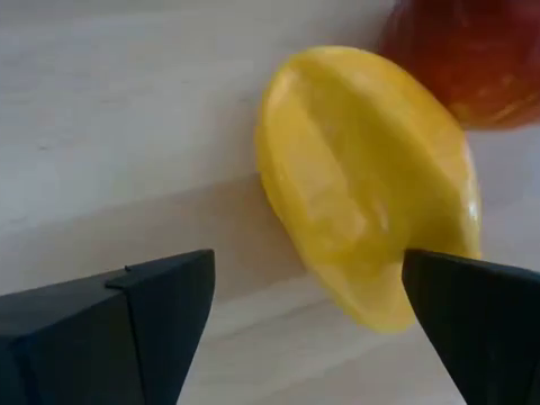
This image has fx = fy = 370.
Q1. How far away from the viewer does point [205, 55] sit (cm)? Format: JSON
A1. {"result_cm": 13.9}

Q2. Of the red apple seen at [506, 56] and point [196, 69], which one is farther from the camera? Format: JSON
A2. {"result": "point [196, 69]"}

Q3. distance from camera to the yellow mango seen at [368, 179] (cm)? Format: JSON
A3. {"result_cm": 11.1}

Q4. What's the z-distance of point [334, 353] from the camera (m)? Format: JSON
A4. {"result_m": 0.164}

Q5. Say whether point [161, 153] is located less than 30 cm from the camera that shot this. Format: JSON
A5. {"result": true}

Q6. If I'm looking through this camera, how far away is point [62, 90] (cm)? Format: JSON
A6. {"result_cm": 12.5}

